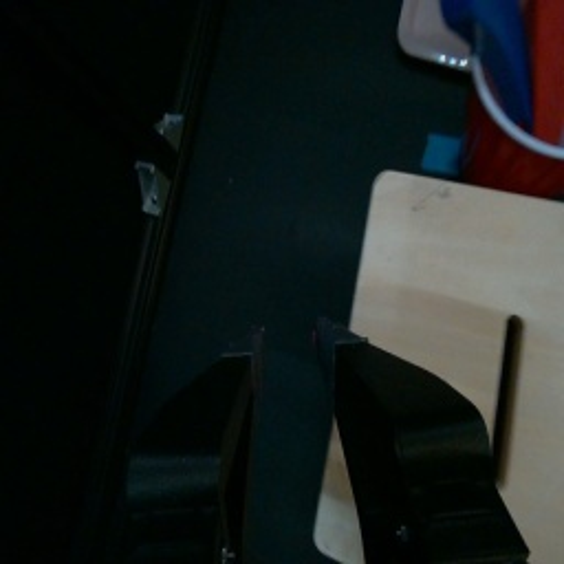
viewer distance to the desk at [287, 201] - 32.3 centimeters.
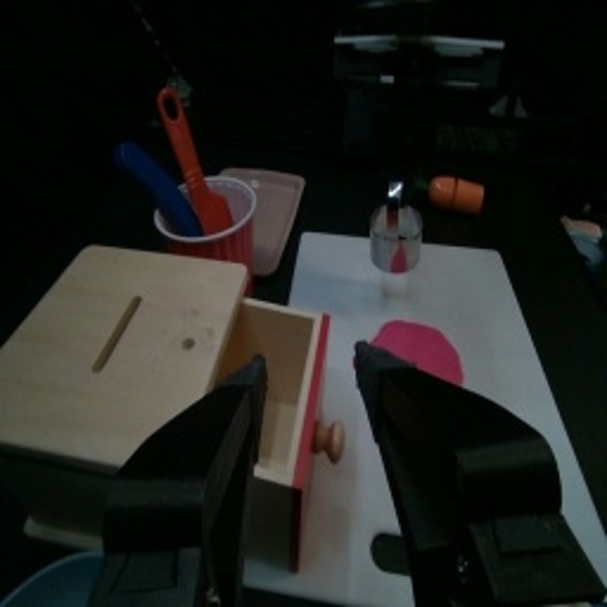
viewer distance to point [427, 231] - 47.3 centimeters.
